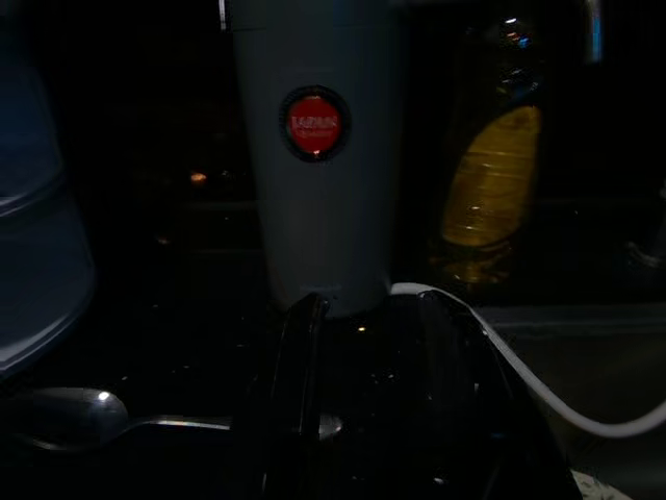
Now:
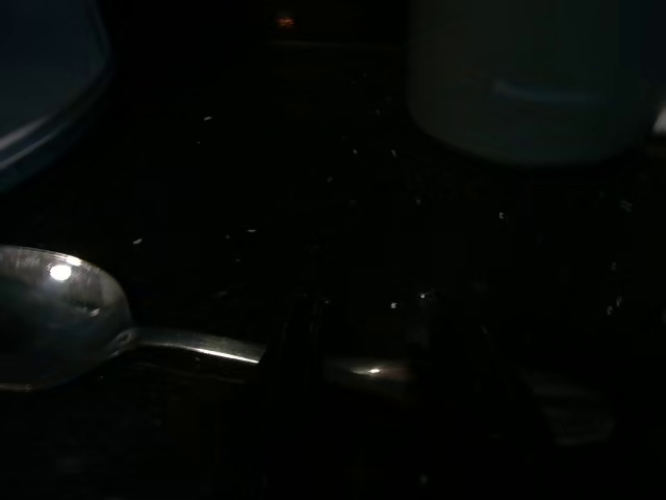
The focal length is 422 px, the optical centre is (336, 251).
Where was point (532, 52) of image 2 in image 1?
[306, 268]
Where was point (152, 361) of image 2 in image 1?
[126, 430]
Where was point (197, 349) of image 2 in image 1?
[148, 422]
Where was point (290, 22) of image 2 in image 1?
[196, 236]
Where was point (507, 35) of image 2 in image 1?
[294, 262]
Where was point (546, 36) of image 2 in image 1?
[310, 262]
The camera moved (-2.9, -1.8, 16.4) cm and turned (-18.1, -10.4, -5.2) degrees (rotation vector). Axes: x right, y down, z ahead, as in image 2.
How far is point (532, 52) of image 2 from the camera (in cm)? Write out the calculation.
In image 1: (306, 268)
Lens distortion: small
Without the rotation = (306, 268) rotated by (18.1, 10.4, 5.2) degrees = (389, 132)
Shift in x = 389 − 532 = -143 px
Pixels from centre = 389 − 336 = 53 px
Depth = (focal length × move right − pixels from centre × move ahead) ÷ shift = (422 × (-2.9) − 53 × 16.4) ÷ (-143) = (-1223.8 − 869.2) ÷ (-143) = -2093 ÷ (-143) = 14.6 cm
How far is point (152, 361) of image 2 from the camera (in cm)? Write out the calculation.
In image 1: (126, 430)
Lens distortion: small
Without the rotation = (126, 430) rotated by (18.1, 10.4, 5.2) degrees = (218, 267)
Shift in y = 267 − 361 = -94 px
Pixels from centre = 267 − 251 = 16 px
Depth = (focal length × move down − pixels from centre × move ahead) ÷ shift = (422 × (-1.8) − 16 × 16.4) ÷ (-94) = (-759.6 − 262.4) ÷ (-94) = -1022 ÷ (-94) = 10.9 cm
